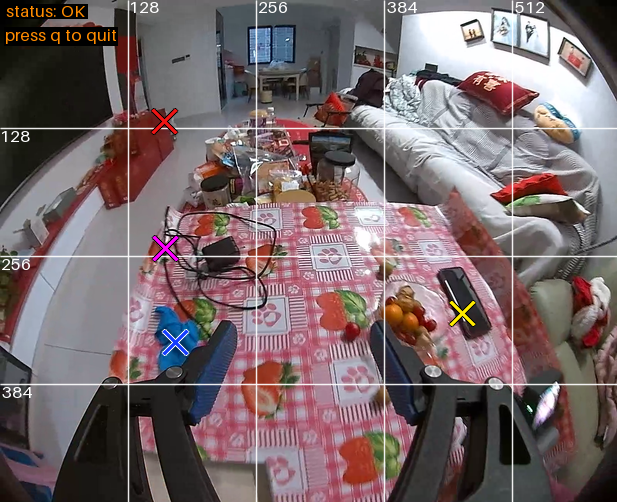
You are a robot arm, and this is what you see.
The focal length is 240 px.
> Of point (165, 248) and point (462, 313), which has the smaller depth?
point (462, 313)
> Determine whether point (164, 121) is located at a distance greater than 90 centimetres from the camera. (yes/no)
yes
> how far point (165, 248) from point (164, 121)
255.5 centimetres
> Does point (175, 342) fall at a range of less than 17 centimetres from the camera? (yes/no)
no
